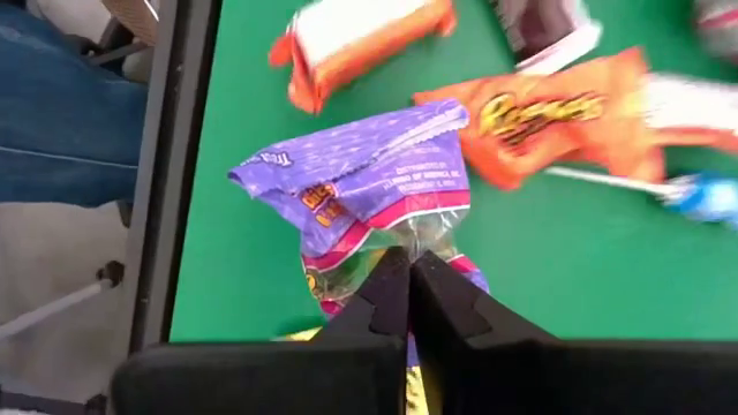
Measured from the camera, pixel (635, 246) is 0.170 meters away.
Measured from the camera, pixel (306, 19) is 0.130 meters away.
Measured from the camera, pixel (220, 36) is 0.151 meters away.
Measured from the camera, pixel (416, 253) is 0.103 meters away.
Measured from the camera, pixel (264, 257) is 0.164 meters away.
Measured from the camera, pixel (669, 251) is 0.170 meters away.
